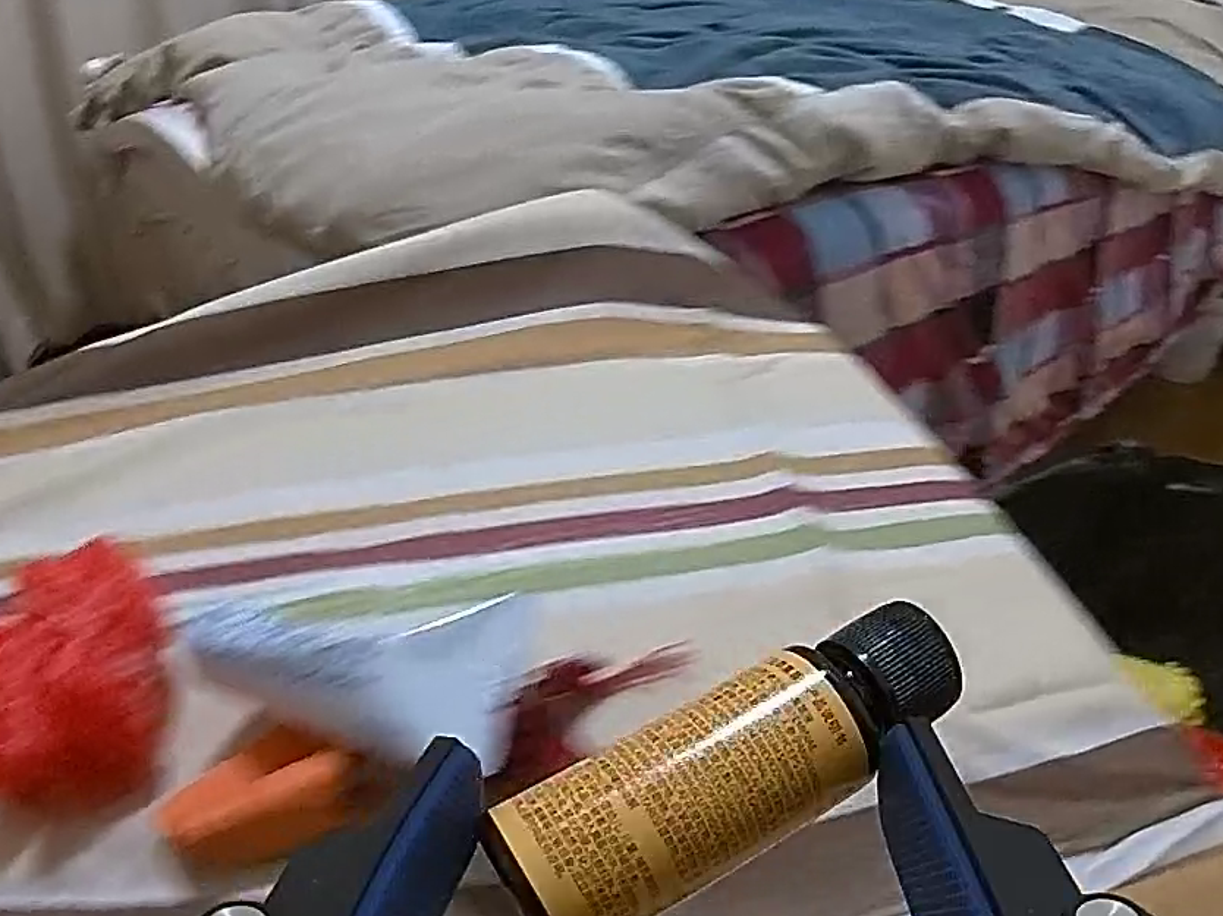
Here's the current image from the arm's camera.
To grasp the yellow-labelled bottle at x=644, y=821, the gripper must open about 2.2 centimeters.
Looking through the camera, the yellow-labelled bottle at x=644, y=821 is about 10.7 centimeters away.
